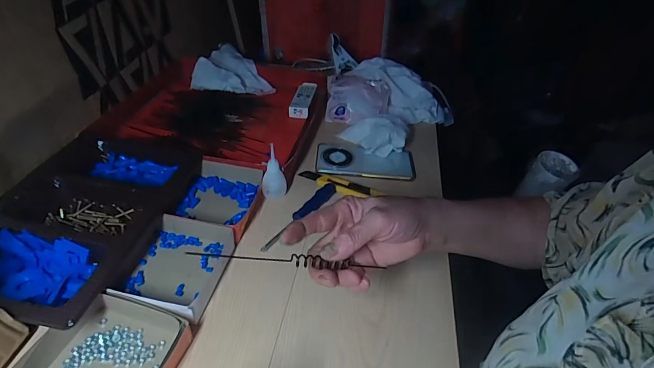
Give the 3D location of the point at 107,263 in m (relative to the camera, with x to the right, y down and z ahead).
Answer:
(-0.254, 0.091, 0.413)

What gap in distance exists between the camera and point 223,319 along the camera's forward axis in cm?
38.9

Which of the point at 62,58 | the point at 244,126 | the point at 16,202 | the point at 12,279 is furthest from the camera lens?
the point at 244,126

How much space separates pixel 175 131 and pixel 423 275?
0.483 metres

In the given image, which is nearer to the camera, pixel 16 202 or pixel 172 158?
pixel 16 202

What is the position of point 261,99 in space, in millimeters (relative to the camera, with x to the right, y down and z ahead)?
(-139, -179, 752)

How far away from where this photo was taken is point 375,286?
43.8 cm

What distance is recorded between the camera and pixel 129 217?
0.493 meters

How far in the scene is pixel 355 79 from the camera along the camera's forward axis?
2.379 feet

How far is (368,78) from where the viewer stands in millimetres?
738

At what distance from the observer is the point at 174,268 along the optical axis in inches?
17.49

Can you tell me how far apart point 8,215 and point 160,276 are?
193 millimetres

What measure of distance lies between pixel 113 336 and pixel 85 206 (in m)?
0.211

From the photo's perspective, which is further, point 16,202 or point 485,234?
point 16,202

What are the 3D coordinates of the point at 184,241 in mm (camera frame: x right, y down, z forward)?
(-188, 75, 469)

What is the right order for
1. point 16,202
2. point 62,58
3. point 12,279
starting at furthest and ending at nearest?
1. point 62,58
2. point 16,202
3. point 12,279

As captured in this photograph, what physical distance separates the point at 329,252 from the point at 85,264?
29.5 centimetres

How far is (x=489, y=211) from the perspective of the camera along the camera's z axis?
16.36 inches

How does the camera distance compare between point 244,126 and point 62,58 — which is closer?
point 62,58

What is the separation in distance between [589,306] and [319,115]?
62.2 cm

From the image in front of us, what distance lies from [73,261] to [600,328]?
1.647 ft

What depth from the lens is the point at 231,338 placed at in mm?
376

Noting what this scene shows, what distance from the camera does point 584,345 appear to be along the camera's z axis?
227 millimetres
